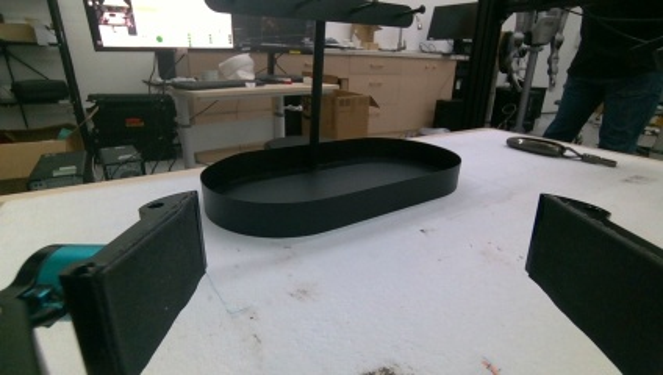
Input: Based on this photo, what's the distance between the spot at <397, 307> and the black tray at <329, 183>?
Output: 20.8 cm
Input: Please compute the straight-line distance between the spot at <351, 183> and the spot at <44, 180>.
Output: 133.8 cm
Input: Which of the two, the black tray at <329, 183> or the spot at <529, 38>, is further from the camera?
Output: The spot at <529, 38>
